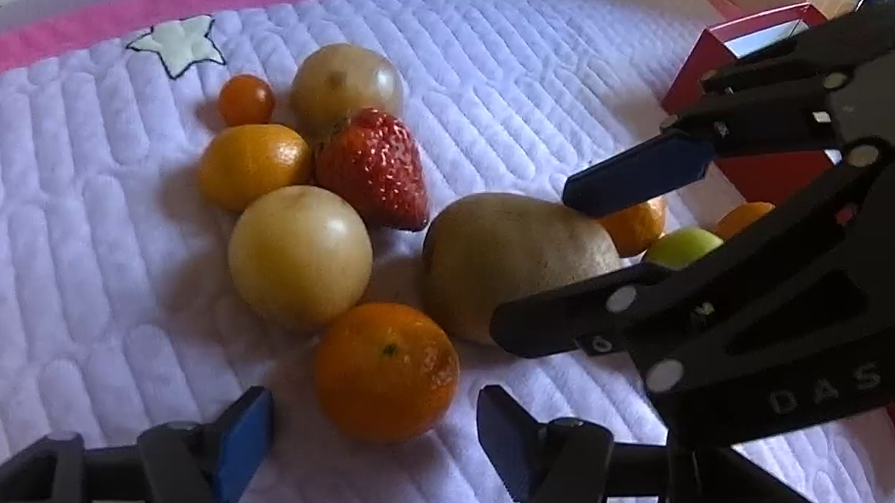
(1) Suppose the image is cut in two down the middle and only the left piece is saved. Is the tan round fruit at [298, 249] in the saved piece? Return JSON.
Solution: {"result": "yes"}
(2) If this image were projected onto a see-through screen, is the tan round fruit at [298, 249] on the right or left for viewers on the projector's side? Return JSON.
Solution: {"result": "left"}
